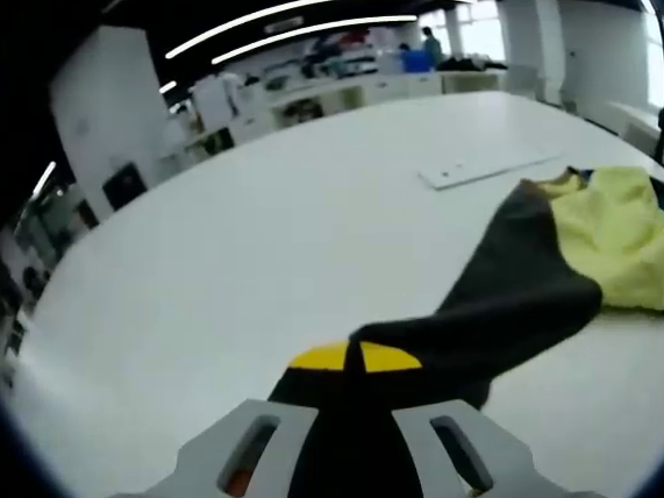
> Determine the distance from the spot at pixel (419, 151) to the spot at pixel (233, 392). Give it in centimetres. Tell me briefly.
Around 41.2 cm, point to point.
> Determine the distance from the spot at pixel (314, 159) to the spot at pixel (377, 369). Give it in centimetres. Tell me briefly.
Around 43.2 cm, point to point.
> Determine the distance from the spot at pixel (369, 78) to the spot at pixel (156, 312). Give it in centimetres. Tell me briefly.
Around 229.6 cm, point to point.
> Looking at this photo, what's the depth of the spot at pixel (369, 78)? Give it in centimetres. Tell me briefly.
I'd say 181.0 cm.
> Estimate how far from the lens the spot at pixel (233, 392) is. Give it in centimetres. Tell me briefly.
15.6 cm, roughly.
